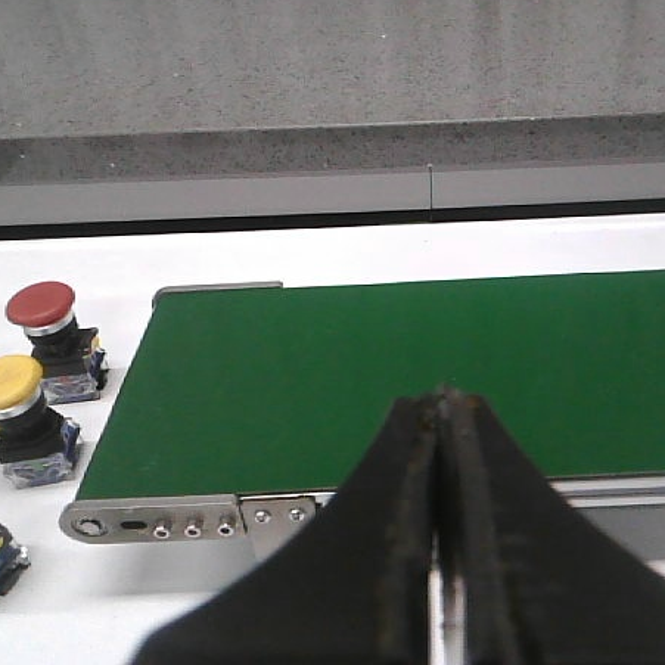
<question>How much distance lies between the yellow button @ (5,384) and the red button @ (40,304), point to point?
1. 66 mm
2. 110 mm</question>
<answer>1</answer>
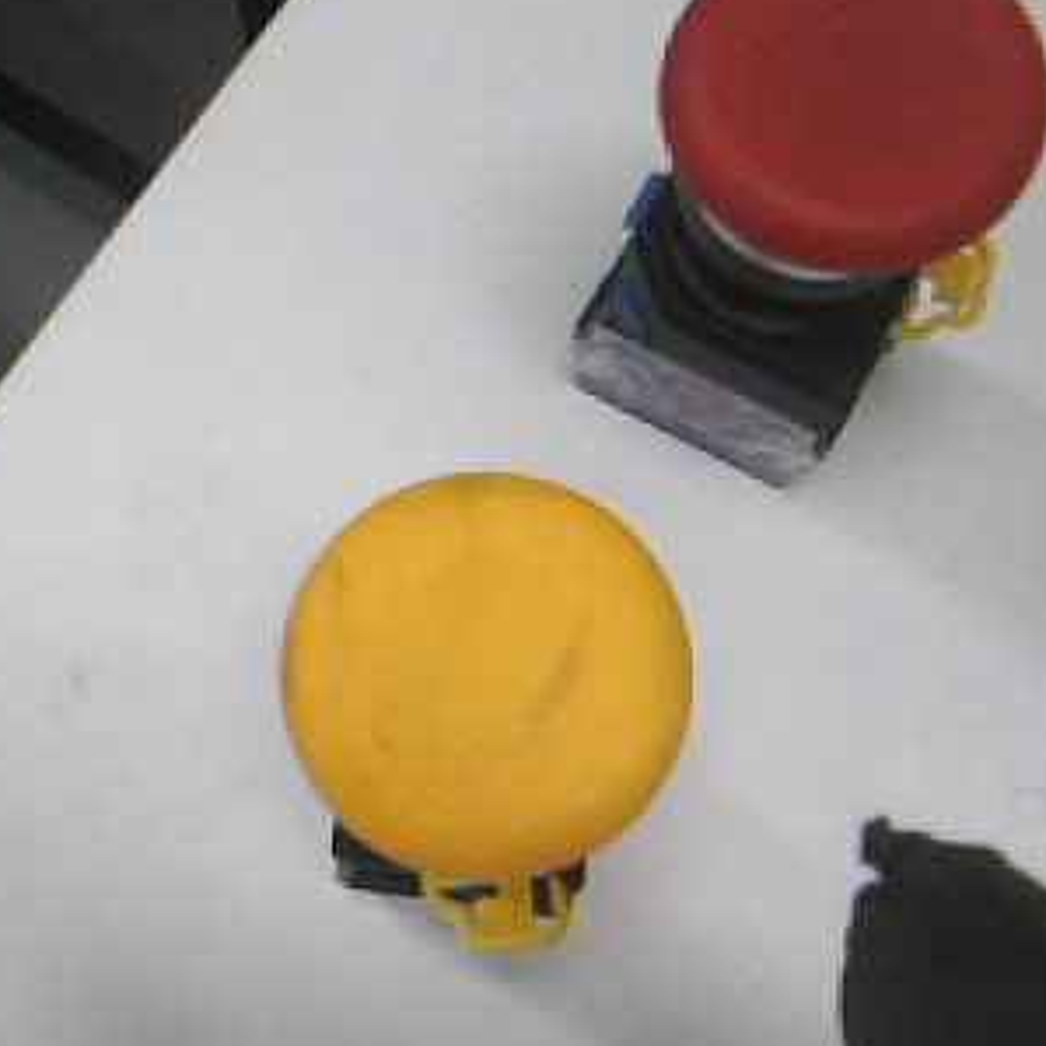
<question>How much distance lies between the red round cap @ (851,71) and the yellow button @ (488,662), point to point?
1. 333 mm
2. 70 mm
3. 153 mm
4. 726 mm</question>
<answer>2</answer>
